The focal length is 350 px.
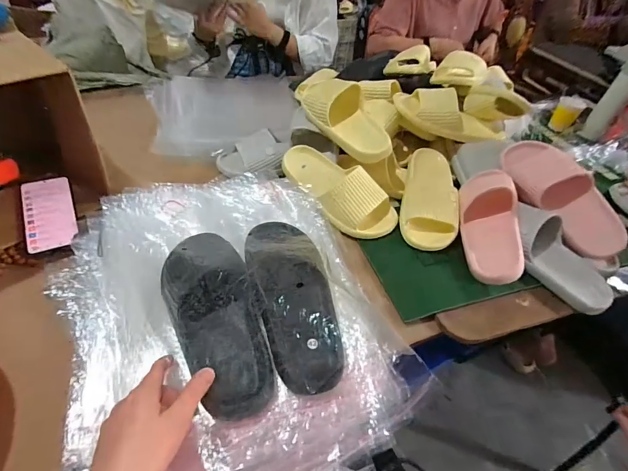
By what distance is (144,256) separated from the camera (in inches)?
20.31

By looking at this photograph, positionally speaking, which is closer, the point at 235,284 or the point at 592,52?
the point at 235,284

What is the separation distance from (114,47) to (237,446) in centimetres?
123.8

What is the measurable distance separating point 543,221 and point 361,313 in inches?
14.61

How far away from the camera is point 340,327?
46.4cm

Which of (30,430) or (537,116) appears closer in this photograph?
(30,430)

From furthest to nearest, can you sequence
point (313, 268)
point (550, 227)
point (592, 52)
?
1. point (592, 52)
2. point (550, 227)
3. point (313, 268)

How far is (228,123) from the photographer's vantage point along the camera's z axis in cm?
139.6

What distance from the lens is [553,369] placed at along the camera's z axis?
48.76 inches

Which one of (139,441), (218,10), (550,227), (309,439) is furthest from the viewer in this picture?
(218,10)

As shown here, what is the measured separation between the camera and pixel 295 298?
0.443 metres

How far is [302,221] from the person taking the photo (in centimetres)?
59.5

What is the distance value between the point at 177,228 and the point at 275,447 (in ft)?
1.162

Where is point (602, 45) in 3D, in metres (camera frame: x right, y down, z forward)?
(1.310, -0.864, 1.570)

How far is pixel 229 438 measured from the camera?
1.228 feet

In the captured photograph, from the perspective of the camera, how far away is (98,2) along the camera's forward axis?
6.600 feet

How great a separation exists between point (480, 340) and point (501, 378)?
1.085 m

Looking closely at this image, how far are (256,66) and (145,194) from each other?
879mm

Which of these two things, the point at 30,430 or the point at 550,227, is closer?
the point at 30,430

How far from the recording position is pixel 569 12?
65.99 inches

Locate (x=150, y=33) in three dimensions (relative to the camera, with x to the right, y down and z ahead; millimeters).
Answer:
(-1121, -1387, 2371)

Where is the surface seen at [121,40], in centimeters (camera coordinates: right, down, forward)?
(-125.6, -127.7, 225.7)

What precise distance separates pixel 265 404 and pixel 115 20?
259.8 centimetres
